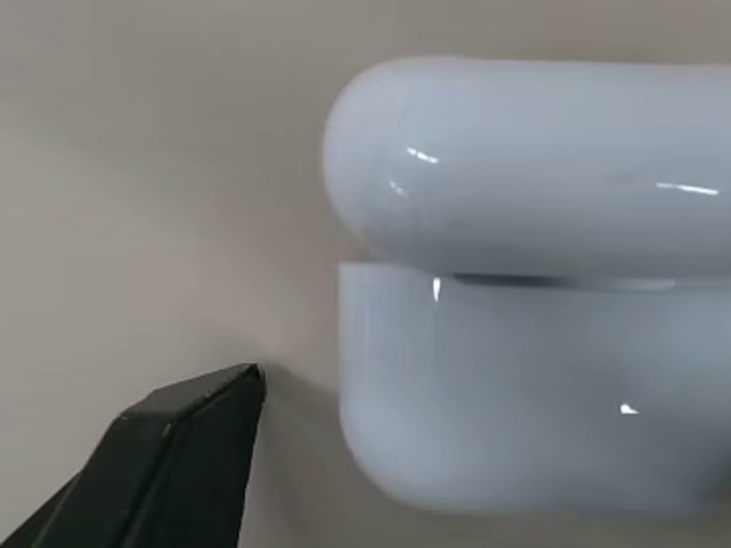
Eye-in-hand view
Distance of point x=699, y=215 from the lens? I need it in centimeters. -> 7.0 centimeters.
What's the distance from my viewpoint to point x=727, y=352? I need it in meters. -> 0.079 meters.
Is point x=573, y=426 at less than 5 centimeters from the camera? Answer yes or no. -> No.
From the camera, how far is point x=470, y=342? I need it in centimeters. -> 8.2 centimeters.
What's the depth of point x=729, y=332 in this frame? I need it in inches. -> 3.1 inches.
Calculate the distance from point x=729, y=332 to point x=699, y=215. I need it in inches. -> 0.6 inches.
